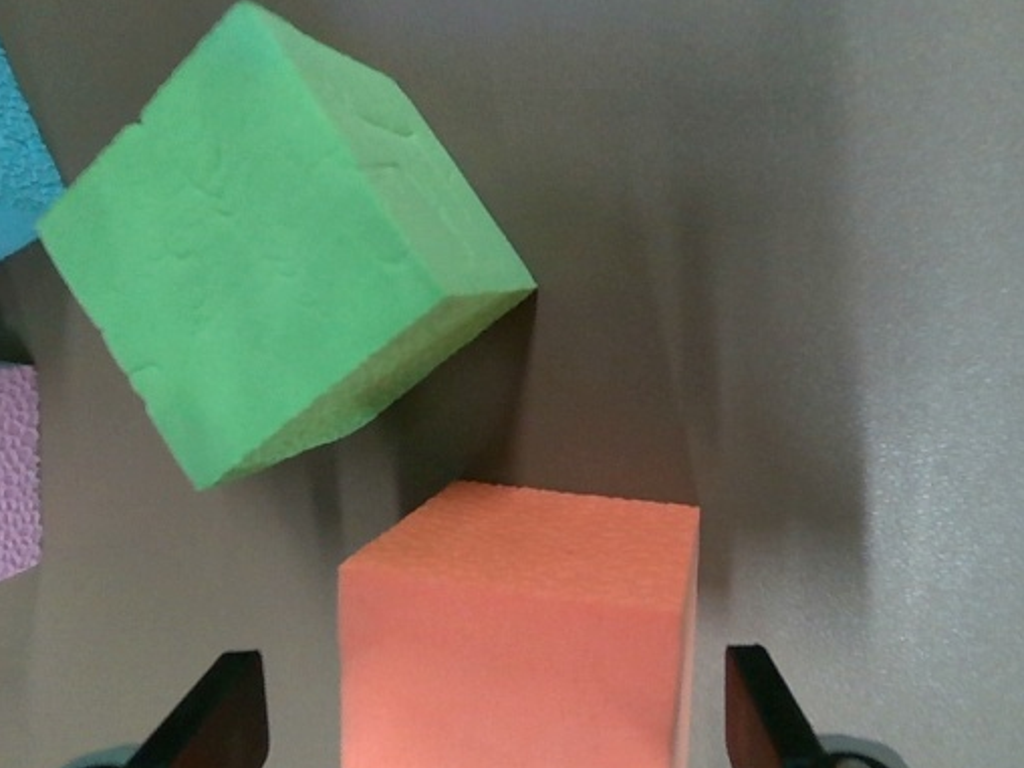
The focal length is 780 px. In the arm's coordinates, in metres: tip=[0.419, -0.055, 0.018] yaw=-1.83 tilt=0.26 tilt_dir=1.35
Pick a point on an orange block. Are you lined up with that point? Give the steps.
Orange block: pixel (515, 674)
Going straight down, the gripper lands at: (497, 657)
Error right in the picture: about 0.014 m
Error up in the picture: about 0.016 m (measured in the arm's xy plane; from this camera angle, the point appears below the landing spot)
Picture right, in the arm's axes = (cos(yaw), sin(yaw)) = (cos(-1.83), sin(-1.83)) = (-0.256, -0.967)
Picture up, in the arm's axes = (-sin(yaw), cos(yaw)) = (0.967, -0.256)
Move = error right * picture right + error up * picture up = 0.014 * (-0.256, -0.967) + 0.016 * (0.967, -0.256) = (0.012, -0.018) m
Target = tip + move = (0.419, -0.055) + (0.012, -0.018) = (0.431, -0.073) m
Distance to move = sqrt(0.012^2 + (-0.018)^2) = 0.022 m
Lined up (within 0.02 m)? 0.022 >= 0.02, so no
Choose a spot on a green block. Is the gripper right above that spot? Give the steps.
Green block: pixel (285, 242)
Going straight down, the gripper lands at: (497, 657)
Error right in the picture: about -0.023 m
Error up in the picture: about 0.086 m
Picture right, in the arm's axes = (cos(yaw), sin(yaw)) = (cos(-1.83), sin(-1.83)) = (-0.256, -0.967)
Picture up, in the arm's axes = (-sin(yaw), cos(yaw)) = (0.967, -0.256)
Move = error right * picture right + error up * picture up = -0.023 * (-0.256, -0.967) + 0.086 * (0.967, -0.256) = (0.089, 0.000) m
Target = tip + move = (0.419, -0.055) + (0.089, 0.000) = (0.508, -0.055) m
Distance to move = sqrt(0.089^2 + 0.000^2) = 0.089 m
Lined up (within 0.02 m)? 0.089 >= 0.02, so no
